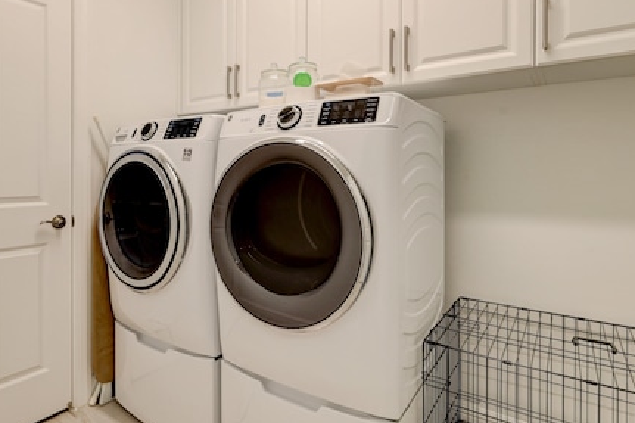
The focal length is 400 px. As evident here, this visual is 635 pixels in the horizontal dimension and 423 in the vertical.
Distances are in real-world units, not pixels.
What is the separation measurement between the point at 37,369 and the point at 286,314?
1.26 metres

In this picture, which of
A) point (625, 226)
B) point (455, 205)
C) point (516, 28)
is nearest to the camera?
point (516, 28)

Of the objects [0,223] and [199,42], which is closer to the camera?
[0,223]

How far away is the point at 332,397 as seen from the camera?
1242mm

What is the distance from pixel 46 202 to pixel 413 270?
1546 mm

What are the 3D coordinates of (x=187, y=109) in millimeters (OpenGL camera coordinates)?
(-730, 572, -2104)

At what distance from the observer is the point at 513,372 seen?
1.73 meters

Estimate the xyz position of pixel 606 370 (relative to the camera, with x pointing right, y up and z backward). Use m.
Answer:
(1.01, -0.55, -1.59)

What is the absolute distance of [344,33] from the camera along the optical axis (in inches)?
61.7

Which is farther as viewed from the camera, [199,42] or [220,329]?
[199,42]

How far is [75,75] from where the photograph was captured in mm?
1676

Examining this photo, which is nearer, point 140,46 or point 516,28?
point 516,28

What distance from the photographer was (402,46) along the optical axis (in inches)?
57.6

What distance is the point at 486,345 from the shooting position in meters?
1.78

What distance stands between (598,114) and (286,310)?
131 cm

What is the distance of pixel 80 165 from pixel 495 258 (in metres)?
1.87

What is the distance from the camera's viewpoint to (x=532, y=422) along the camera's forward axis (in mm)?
1731

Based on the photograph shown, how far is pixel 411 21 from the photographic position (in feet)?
4.71

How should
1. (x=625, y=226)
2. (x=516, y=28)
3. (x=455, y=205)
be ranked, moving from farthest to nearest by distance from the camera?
(x=455, y=205) > (x=625, y=226) > (x=516, y=28)

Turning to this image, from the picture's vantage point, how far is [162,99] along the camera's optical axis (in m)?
2.07

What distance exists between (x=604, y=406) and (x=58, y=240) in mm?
2264

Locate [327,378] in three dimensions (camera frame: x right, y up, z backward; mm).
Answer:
(21, -487, -1233)

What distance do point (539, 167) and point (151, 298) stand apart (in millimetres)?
1625
